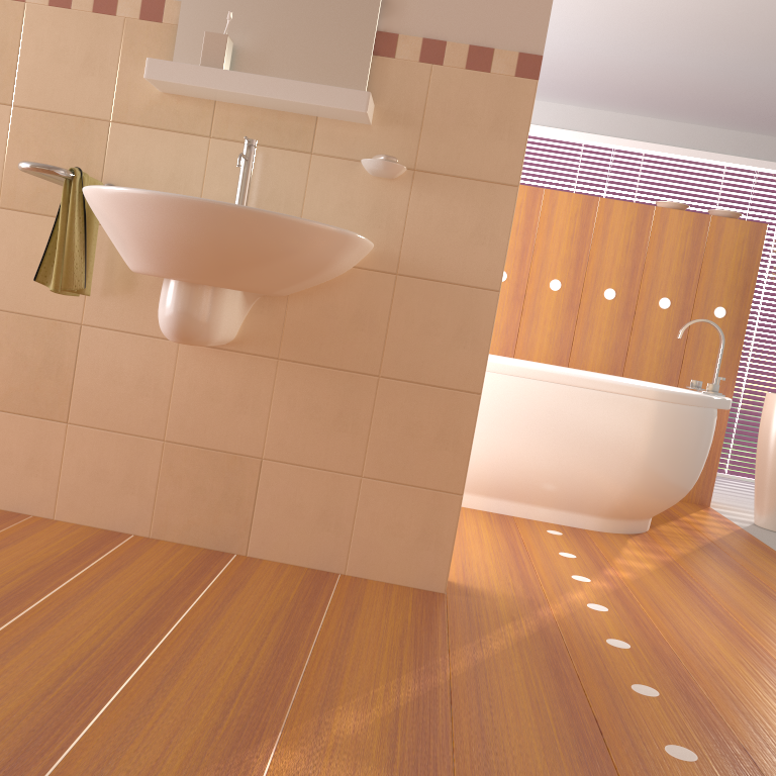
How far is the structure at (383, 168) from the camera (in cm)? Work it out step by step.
Opposite edges: (360, 162), (405, 170)
Physical span ≈ 11.5 cm
Apparent span = √((405 - 360)² + (170 - 162)²) = 46 px
Focal length ≈ 900 px
Distance from the camera = focal length × physical span / apparent span = 900 × 11.5 / 46 = 225.0 cm
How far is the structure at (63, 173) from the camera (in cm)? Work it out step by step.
Opposite edges: (21, 170), (97, 181)
Physical span ≈ 18.9 cm
Apparent span = √((97 - 21)² + (181 - 170)²) = 77 px
Distance from the camera = focal length × physical span / apparent span = 900 × 18.9 / 77 = 220.9 cm
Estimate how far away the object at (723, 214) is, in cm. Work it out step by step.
Opposite edges: (708, 210), (741, 215)
Physical span ≈ 17.3 cm
Apparent span = √((741 - 708)² + (215 - 210)²) = 33 px
Distance from the camera = focal length × physical span / apparent span = 900 × 17.3 / 33 = 471.8 cm
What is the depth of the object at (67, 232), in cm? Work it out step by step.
Opposite edges: (80, 169), (60, 294)
Physical span ≈ 31.0 cm
Apparent span = √((80 - 60)² + (294 - 169)²) = 127 px
Distance from the camera = focal length × physical span / apparent span = 900 × 31.0 / 127 = 219.7 cm
